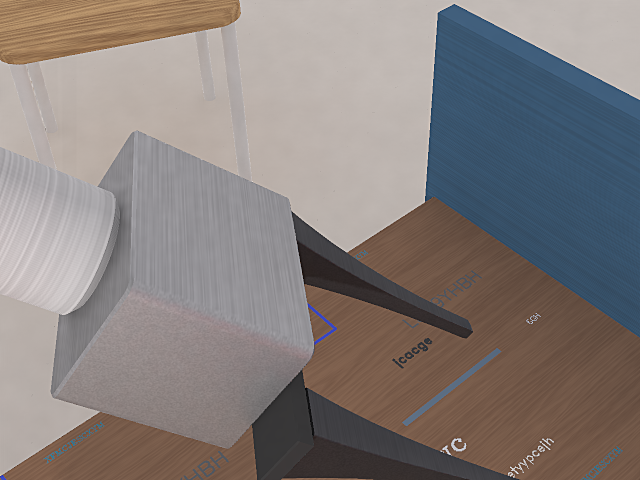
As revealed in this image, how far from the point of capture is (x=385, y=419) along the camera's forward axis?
724mm

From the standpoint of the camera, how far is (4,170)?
0.880 feet

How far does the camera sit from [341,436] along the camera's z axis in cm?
29.0

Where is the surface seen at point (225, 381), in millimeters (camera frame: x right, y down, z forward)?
(-29, 44, 285)

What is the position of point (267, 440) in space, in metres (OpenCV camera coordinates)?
(-0.016, 0.063, 0.290)

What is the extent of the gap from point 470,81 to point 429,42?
166.9 centimetres

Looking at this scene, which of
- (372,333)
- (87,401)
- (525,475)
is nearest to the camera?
(87,401)

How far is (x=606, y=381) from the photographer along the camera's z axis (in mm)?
743

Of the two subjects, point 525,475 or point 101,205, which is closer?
point 101,205

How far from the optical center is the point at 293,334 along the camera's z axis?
0.927 feet

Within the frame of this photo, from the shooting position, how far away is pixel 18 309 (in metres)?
1.78

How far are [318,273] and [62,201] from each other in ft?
0.41

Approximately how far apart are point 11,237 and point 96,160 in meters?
1.89

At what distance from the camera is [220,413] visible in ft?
0.97

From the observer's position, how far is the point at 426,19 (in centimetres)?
248.0

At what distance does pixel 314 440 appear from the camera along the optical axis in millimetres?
281

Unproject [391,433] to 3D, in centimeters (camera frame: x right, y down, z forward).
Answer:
(2.4, 6.5, 31.3)

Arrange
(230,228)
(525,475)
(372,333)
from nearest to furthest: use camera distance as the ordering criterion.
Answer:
(230,228), (525,475), (372,333)

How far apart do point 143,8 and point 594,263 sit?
3.760ft

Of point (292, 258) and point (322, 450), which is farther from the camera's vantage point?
point (292, 258)

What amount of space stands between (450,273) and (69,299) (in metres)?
0.58

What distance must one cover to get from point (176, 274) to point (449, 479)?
125mm

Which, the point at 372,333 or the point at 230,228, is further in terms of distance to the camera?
the point at 372,333
